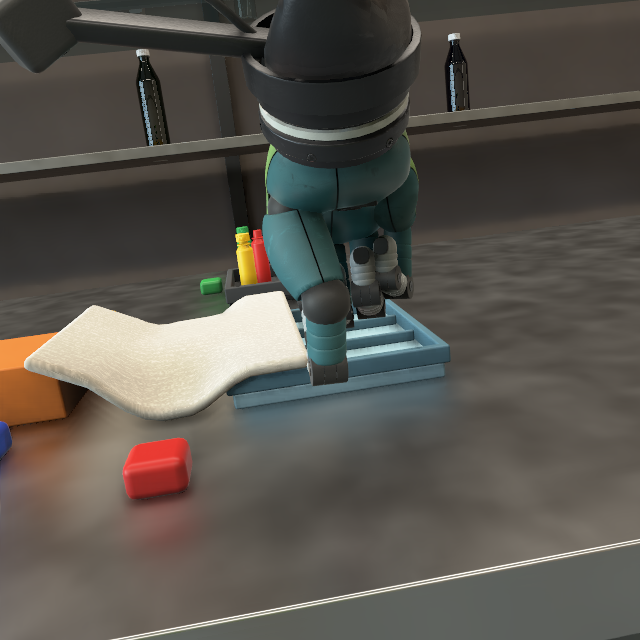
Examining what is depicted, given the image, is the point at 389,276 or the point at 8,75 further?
the point at 8,75

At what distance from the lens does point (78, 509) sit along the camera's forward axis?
1.069ft

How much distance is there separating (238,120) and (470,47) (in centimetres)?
85.5

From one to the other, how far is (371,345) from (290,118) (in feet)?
1.044

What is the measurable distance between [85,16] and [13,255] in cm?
212.6

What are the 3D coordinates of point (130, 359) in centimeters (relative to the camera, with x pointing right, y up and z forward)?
(-15.1, -3.1, 48.2)

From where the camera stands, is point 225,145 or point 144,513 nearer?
point 144,513

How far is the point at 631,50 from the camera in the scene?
220.3 centimetres

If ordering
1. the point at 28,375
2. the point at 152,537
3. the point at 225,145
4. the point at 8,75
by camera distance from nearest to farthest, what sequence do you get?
the point at 152,537 < the point at 28,375 < the point at 225,145 < the point at 8,75

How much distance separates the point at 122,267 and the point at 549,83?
1.671 m

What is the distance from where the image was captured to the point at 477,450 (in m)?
0.338

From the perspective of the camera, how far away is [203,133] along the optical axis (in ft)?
6.821

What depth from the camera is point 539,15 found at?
2136mm

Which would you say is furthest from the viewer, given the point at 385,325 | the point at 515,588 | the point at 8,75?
the point at 8,75

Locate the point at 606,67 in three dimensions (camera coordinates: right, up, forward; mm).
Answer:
(1043, 920, 2205)

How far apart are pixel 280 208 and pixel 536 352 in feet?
0.990

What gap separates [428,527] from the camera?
27.2 centimetres

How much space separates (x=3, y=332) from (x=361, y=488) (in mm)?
703

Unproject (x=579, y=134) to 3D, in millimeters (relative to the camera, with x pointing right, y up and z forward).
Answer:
(963, 688, 2246)

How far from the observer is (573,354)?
47.4 cm

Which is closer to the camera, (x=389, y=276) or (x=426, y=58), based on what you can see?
(x=389, y=276)

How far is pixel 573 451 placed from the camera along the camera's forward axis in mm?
324

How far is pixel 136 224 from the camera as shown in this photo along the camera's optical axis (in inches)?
83.30
